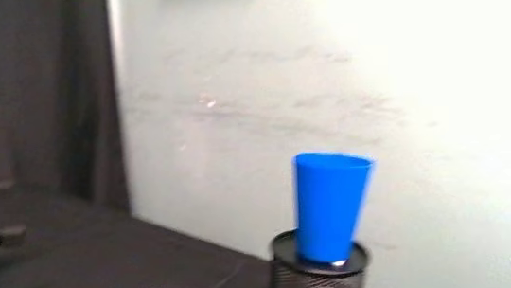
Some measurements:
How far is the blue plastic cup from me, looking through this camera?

28.3cm.

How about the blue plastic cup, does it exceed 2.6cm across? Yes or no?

Yes.

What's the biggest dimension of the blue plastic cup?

9.7cm.

